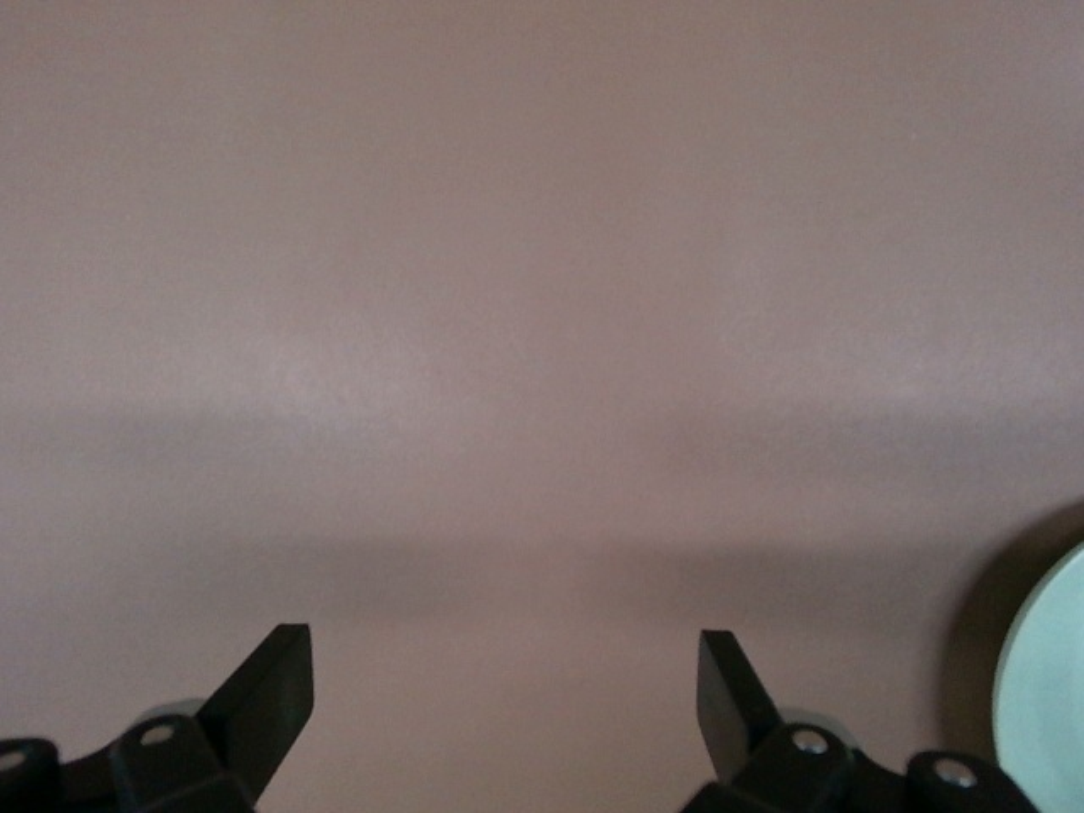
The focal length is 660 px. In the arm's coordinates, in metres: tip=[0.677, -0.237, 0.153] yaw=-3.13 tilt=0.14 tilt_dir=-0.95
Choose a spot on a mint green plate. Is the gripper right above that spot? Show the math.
Mint green plate: at (1040, 668)
Going straight down, the gripper lands at: (552, 548)
Gap right in the image ≈ 0.219 m
Gap up in the image ≈ -0.054 m
Image right, in the arm's axes = (cos(yaw), sin(yaw)) = (cos(-3.13), sin(-3.13)) = (-1.000, -0.012)
Image up, in the arm's axes = (-sin(yaw), cos(yaw)) = (0.012, -1.000)
Move = gap right × image right + gap up × image up = 0.219 × (-1.000, -0.012) + (-0.054) × (0.012, -1.000) = (-0.220, 0.051) m
Goal = tip + move = (0.677, -0.237) + (-0.220, 0.051) = (0.457, -0.186) m
Distance to move = √((-0.220)² + 0.051²) = 0.226 m
Lined up (within 0.02 m)? 0.226 ≥ 0.02, so no
